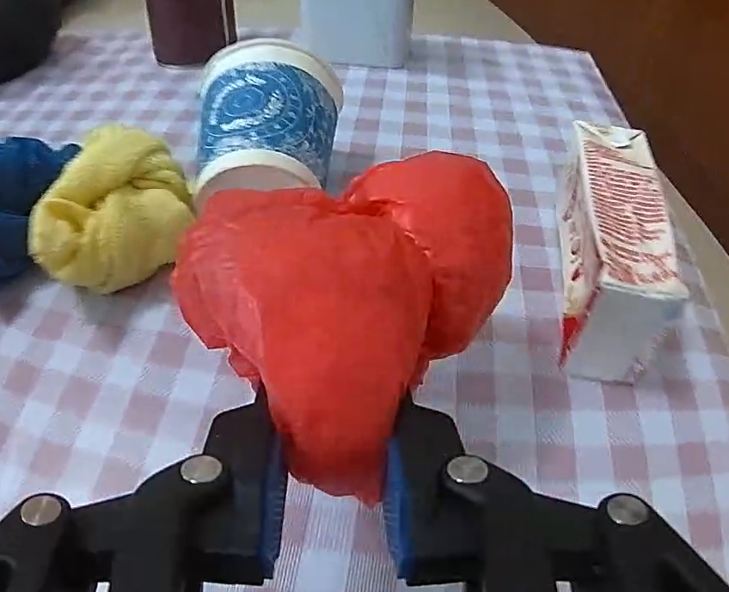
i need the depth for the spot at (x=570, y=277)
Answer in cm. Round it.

About 21 cm

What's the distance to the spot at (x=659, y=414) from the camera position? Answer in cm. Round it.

About 18 cm

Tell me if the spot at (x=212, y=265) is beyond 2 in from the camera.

Yes

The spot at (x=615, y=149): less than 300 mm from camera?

Yes

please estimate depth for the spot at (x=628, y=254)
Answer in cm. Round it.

About 17 cm

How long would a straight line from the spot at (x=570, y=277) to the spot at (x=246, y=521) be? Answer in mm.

About 177 mm

